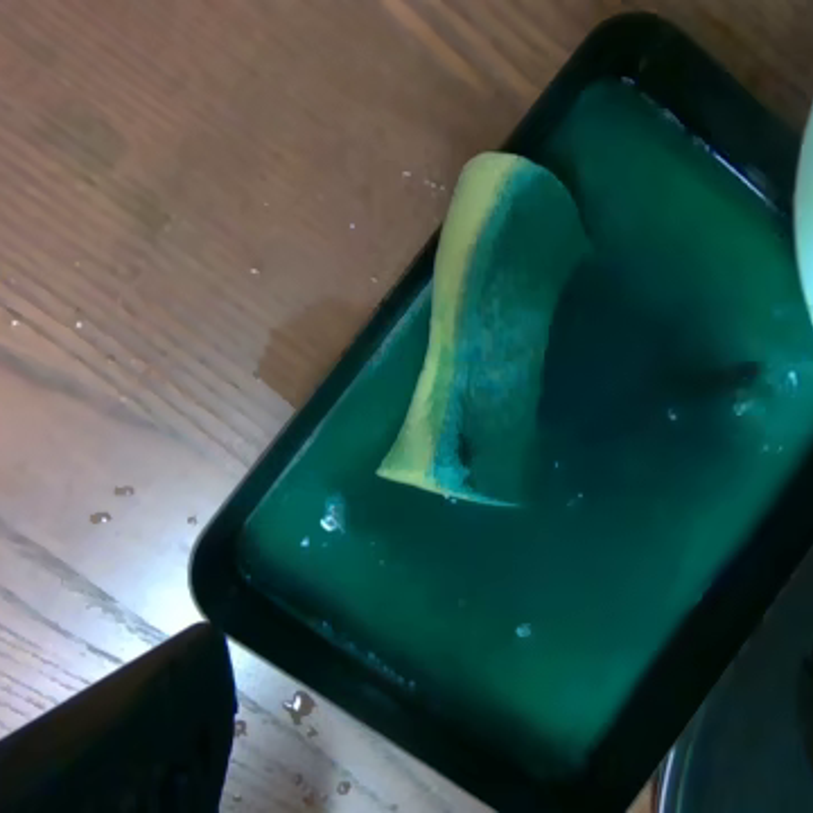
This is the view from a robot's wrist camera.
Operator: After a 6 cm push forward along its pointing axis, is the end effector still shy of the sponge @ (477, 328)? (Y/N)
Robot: Y
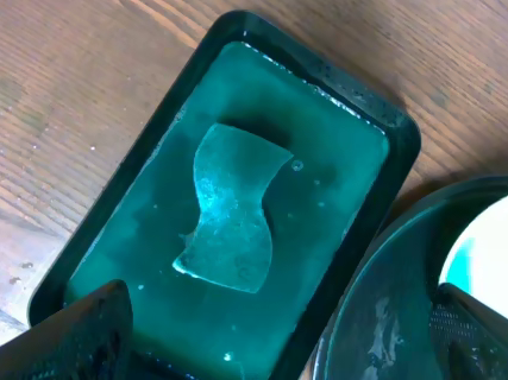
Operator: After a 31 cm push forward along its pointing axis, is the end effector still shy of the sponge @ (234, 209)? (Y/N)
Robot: N
